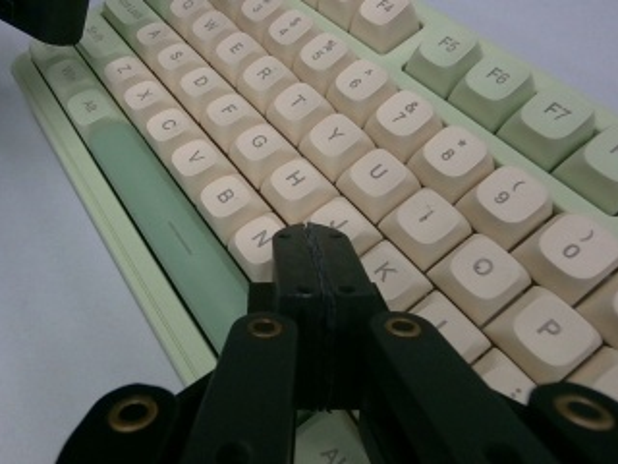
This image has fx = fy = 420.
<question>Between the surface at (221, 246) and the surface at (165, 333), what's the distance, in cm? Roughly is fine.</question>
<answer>It's about 3 centimeters.</answer>
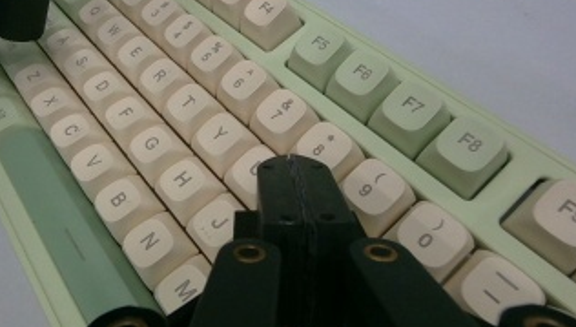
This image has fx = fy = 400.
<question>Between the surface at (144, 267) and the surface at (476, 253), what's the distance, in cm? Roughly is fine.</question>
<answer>It's about 9 centimeters.</answer>
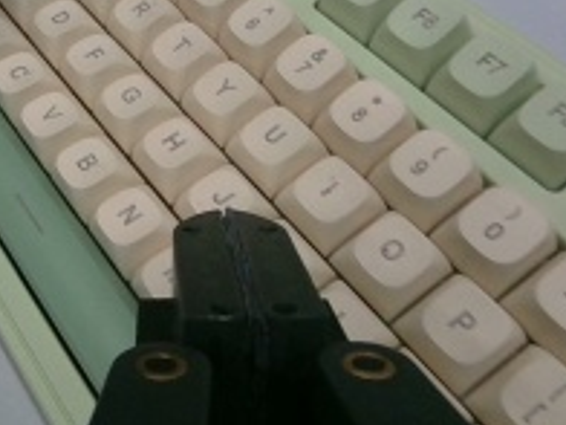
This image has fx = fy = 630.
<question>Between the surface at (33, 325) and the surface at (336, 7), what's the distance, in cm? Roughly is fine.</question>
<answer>It's about 11 centimeters.</answer>
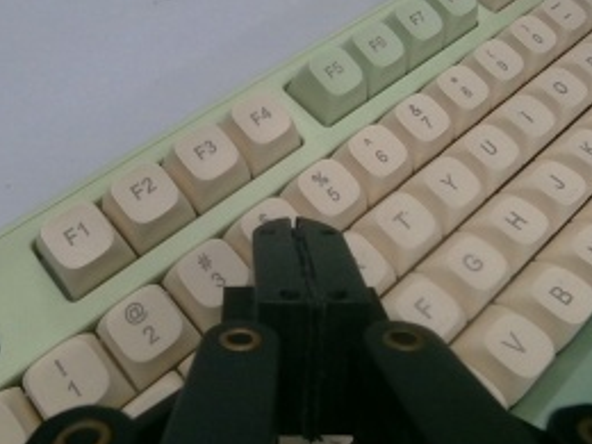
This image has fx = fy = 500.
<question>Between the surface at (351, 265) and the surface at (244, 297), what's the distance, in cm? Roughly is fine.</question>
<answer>It's about 2 centimeters.</answer>
